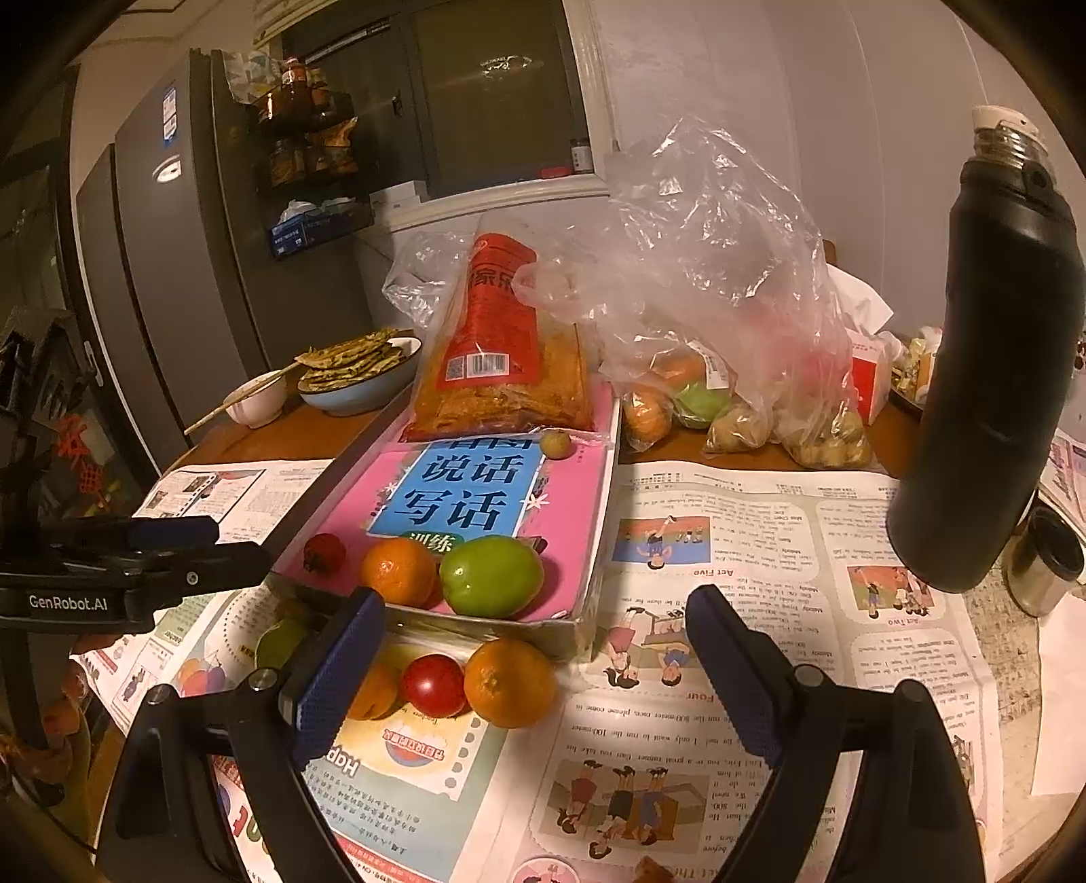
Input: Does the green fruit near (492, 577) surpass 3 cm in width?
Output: yes
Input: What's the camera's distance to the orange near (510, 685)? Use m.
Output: 0.158 m
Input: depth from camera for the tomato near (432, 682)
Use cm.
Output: 17.0 cm
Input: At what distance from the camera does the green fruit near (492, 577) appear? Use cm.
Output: 19.1 cm
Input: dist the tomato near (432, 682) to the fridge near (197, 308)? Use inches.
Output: 43.5 in
